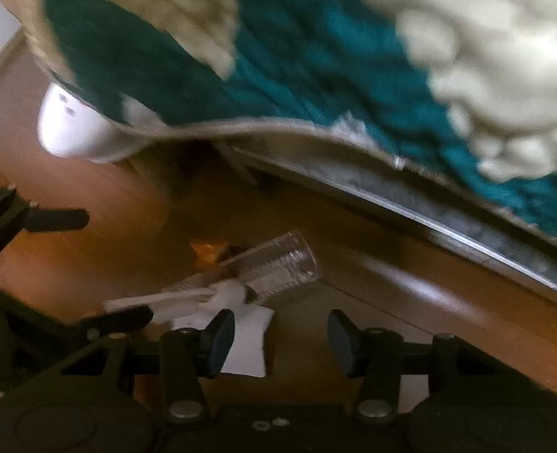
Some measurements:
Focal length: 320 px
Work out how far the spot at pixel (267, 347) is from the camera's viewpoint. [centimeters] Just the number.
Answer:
34.2
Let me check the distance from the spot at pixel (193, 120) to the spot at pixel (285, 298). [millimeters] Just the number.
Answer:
231
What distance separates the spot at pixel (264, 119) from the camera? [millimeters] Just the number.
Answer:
180
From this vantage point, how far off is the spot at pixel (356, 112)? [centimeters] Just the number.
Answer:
13.6
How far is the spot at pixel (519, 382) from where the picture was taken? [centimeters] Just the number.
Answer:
5.3
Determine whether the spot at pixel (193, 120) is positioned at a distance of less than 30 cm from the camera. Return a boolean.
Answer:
true
